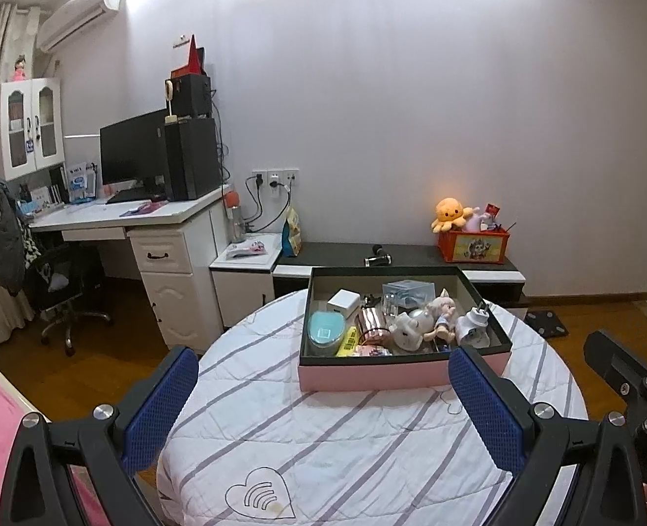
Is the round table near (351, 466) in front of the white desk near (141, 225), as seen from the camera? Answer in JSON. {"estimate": true}
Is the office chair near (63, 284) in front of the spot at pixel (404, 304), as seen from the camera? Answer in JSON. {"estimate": false}
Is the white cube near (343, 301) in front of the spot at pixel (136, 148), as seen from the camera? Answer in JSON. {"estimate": true}
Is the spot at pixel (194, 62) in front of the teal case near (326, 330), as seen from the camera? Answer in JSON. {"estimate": false}
